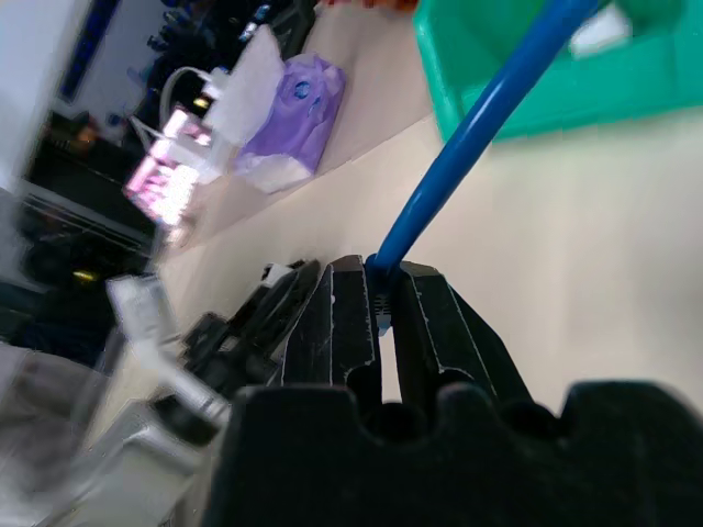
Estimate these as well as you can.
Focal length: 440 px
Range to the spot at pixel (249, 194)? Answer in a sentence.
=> The spot at pixel (249, 194) sits about 49 cm away.
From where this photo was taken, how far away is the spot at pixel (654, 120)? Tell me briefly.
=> Maybe 17 cm.
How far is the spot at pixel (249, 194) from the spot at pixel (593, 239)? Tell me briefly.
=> Roughly 39 cm in a straight line.
